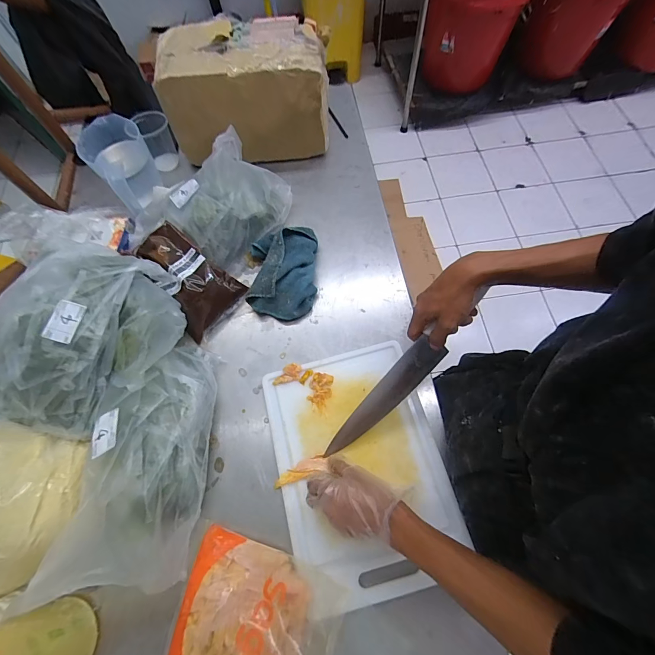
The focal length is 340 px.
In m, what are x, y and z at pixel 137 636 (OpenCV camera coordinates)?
(-0.261, 0.425, 0.474)

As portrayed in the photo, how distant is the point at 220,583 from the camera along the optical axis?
0.452m

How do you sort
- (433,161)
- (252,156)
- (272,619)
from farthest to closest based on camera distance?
(433,161) > (252,156) > (272,619)

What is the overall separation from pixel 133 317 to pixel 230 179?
32.8cm

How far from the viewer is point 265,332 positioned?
2.076 ft

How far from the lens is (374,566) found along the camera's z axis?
0.481 m

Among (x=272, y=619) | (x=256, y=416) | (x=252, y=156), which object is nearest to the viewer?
(x=272, y=619)

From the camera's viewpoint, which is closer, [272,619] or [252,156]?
[272,619]

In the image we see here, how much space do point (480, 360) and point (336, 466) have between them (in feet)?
0.904

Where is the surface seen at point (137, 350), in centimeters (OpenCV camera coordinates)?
(-27.9, 3.4, 50.1)

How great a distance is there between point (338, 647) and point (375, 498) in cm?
19.5

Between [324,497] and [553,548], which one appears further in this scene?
[324,497]

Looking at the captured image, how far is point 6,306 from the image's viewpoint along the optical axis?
525mm

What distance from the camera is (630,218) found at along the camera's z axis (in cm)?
165.1

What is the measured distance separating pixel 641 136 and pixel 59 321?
2.745 meters

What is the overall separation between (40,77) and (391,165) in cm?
148.1

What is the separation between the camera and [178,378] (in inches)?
21.45

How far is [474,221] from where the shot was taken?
1676 mm

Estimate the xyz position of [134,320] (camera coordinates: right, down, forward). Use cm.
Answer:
(-29.1, -1.1, 51.4)

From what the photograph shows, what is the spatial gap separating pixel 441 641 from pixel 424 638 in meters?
0.022

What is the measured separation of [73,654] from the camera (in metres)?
0.436

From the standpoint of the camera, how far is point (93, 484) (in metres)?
0.436
